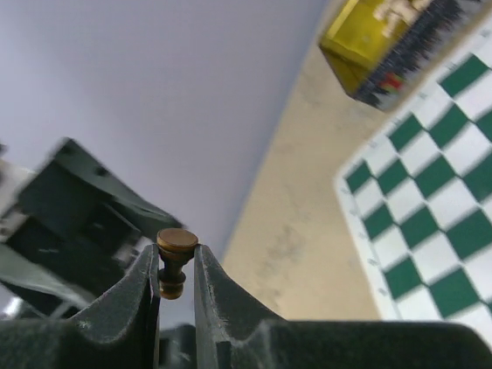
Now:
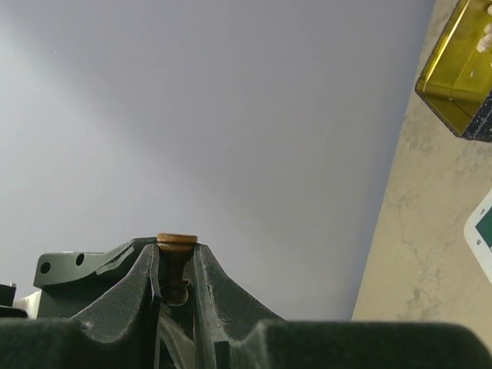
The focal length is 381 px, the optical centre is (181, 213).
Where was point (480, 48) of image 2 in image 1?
[377, 15]
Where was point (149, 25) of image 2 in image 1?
out of view
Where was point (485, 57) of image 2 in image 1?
[378, 25]
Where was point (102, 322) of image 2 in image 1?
on the gripper
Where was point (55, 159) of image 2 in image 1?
out of view
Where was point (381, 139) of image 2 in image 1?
[277, 86]
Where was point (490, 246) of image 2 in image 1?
[353, 195]
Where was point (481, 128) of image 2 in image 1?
[366, 91]
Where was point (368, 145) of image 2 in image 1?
[265, 90]
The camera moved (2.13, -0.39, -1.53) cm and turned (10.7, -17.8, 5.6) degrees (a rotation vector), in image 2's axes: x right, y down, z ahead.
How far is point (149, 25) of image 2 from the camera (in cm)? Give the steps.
In image 1: out of view, so can't triangulate
Depth by eye ≈ 73.5 cm
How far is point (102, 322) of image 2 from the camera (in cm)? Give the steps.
In image 1: it moves with the camera, so can't triangulate
Depth by eye ≈ 7.5 cm
